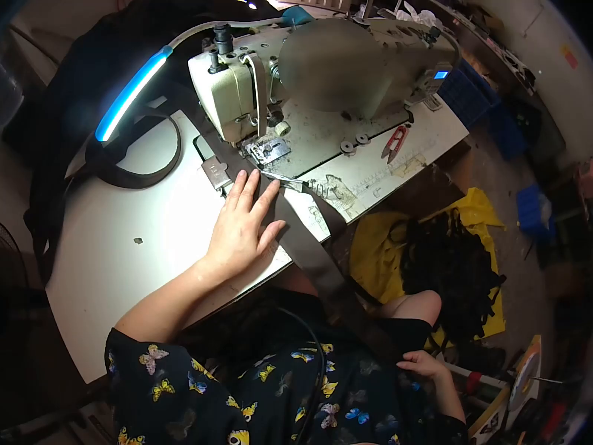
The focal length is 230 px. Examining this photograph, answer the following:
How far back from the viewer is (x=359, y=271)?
1111mm

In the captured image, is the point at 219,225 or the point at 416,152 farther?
the point at 416,152

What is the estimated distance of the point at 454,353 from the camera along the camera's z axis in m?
1.041

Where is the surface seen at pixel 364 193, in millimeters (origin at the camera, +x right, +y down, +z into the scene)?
(126, -54, 410)

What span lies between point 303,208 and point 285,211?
3.2 centimetres

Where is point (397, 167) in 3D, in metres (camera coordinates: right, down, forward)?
(0.209, -0.115, 0.434)

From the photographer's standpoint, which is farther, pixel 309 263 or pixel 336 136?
pixel 336 136

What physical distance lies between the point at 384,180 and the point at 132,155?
0.525 meters

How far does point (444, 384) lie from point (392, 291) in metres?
0.736

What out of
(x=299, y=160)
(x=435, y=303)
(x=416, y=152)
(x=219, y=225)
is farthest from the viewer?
(x=435, y=303)

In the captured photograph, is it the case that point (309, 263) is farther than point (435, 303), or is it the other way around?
point (435, 303)

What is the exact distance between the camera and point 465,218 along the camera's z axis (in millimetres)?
1264

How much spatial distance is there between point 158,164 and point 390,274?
1.125m

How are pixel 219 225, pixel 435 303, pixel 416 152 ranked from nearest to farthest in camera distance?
pixel 219 225 < pixel 416 152 < pixel 435 303

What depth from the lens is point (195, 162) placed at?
0.385 metres

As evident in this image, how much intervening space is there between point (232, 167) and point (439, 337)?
1417mm

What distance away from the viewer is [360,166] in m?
0.422

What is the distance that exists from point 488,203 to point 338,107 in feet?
5.512

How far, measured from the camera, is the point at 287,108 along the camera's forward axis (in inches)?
16.81

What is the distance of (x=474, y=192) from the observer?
1307 millimetres

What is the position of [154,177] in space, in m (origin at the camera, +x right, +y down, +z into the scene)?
(-0.245, -0.080, 0.337)

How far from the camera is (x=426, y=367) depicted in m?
0.410

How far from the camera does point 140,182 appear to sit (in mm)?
335
